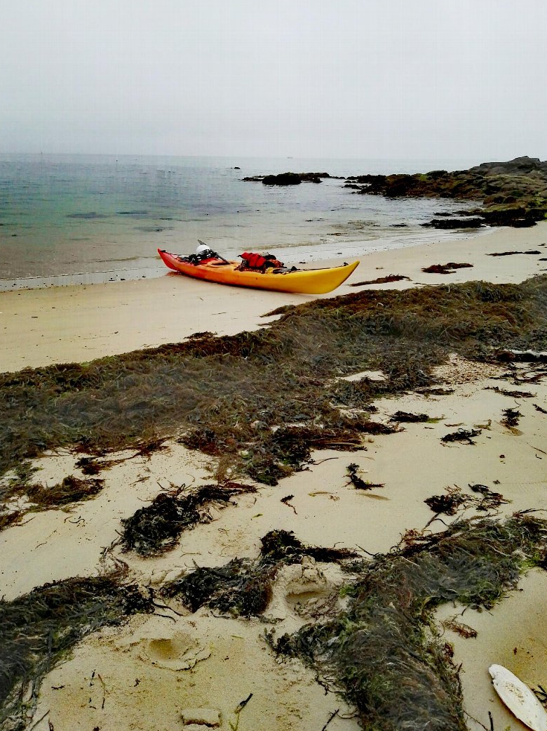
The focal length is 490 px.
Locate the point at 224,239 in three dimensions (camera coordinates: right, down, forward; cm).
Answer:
(-192, -490, 1880)

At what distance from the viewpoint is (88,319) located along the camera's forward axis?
7546mm

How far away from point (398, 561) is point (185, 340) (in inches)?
181

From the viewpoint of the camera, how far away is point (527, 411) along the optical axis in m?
4.25

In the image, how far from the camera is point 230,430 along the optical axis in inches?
153

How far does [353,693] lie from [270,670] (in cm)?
33

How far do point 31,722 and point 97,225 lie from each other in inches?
828

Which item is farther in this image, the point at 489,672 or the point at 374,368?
the point at 374,368

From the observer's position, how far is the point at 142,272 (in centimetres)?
1237

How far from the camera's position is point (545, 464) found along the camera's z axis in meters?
3.45

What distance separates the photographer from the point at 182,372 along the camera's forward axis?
4.73 metres

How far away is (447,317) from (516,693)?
209 inches

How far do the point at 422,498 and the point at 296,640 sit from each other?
1.36 m

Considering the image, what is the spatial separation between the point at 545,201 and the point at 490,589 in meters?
27.3

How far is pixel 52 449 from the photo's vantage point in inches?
142

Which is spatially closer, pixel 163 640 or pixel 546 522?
pixel 163 640

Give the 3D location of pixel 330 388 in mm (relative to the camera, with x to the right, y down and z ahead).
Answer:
(551, 221, 4712)

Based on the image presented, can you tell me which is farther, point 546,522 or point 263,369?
point 263,369

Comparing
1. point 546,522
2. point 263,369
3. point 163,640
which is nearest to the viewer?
point 163,640

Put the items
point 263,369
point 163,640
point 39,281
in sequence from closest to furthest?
point 163,640
point 263,369
point 39,281

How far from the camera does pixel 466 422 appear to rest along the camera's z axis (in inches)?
160

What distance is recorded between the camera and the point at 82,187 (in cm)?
4091

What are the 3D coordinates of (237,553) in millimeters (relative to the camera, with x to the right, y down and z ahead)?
(-195, 1010, 2634)
